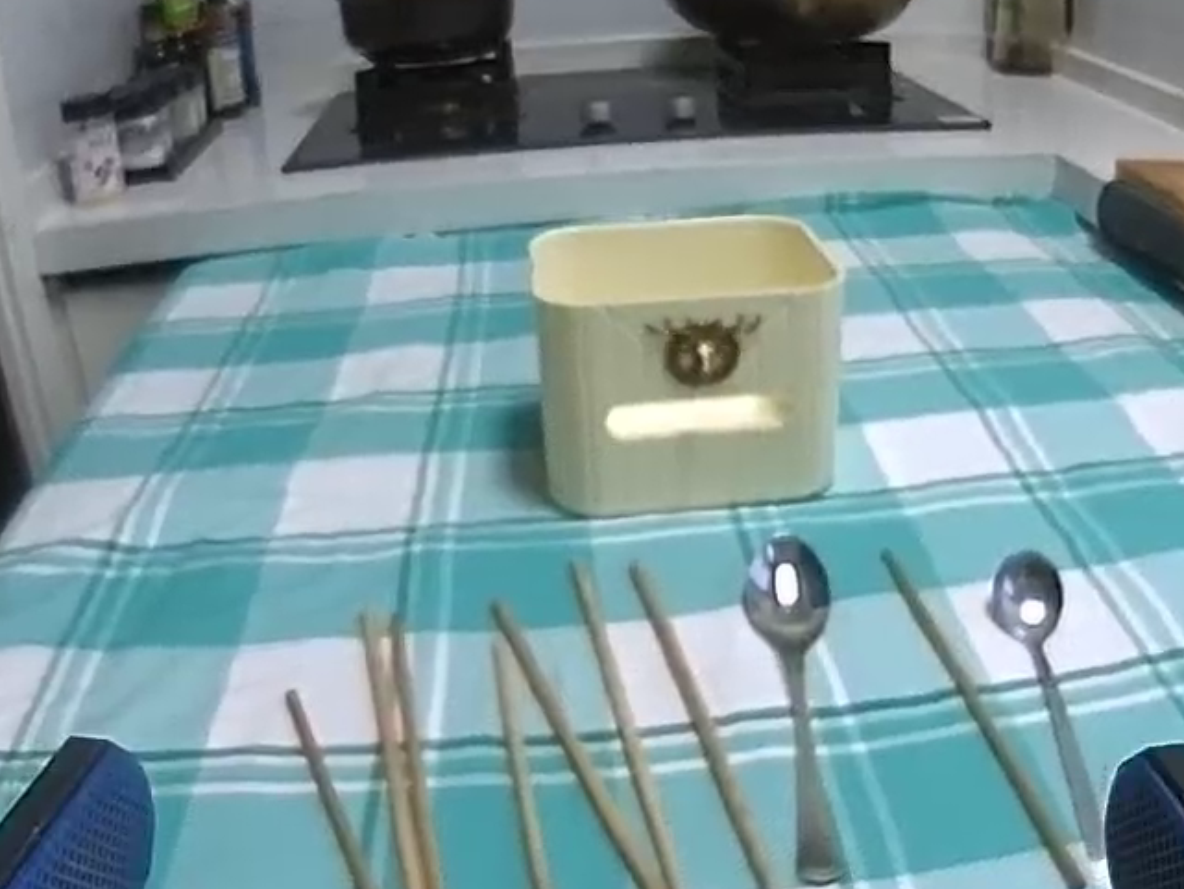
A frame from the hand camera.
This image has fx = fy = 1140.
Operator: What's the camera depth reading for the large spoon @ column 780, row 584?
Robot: 52.3 centimeters
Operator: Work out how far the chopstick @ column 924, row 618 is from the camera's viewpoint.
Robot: 52.2 centimeters
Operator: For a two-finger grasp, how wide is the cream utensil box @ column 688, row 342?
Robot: 15.4 centimeters
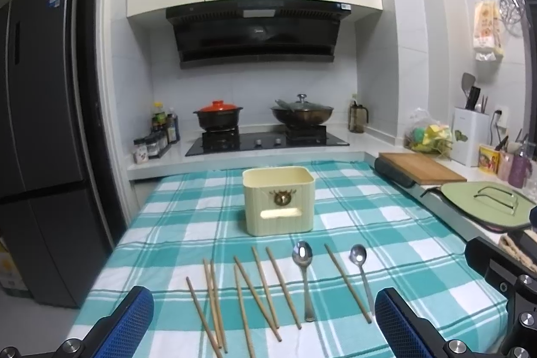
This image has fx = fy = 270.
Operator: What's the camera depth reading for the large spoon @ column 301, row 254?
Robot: 51.8 centimeters
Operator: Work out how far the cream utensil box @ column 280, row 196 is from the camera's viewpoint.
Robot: 57.2 centimeters
